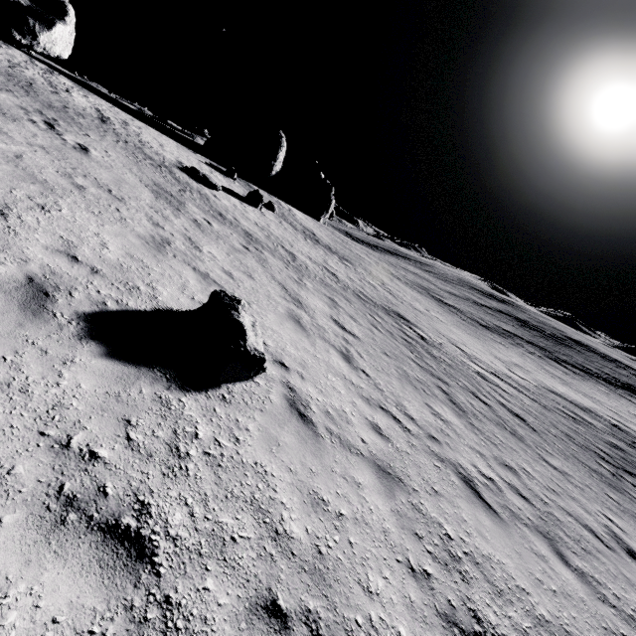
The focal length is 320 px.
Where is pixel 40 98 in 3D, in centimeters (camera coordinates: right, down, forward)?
(-1142, -901, 1308)

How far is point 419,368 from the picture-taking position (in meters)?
12.3

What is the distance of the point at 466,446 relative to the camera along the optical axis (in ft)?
27.0

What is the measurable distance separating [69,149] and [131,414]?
10.7 m

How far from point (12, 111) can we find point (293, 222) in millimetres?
24009

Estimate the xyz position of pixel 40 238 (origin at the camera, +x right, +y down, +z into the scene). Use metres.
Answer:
(-4.67, -1.34, 5.34)

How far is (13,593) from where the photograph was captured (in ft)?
6.61

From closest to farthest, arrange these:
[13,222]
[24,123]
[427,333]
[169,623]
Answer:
[169,623] < [13,222] < [24,123] < [427,333]

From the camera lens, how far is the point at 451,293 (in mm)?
49500

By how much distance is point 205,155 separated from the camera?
107 ft

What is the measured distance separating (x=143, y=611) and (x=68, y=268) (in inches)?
193

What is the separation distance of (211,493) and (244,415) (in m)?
1.35

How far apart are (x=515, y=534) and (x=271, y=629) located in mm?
5479

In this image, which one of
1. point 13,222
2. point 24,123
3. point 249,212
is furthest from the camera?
point 249,212

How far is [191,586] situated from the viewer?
2562 mm

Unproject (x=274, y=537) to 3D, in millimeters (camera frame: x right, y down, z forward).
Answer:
(-451, 2285, 3316)

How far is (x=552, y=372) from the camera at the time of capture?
28578mm

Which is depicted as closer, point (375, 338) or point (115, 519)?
point (115, 519)

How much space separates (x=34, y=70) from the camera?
55.7 feet

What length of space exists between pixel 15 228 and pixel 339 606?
6988mm

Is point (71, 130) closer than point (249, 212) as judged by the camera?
Yes

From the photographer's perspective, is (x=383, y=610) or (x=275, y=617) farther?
(x=383, y=610)

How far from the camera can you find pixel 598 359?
44.6 m
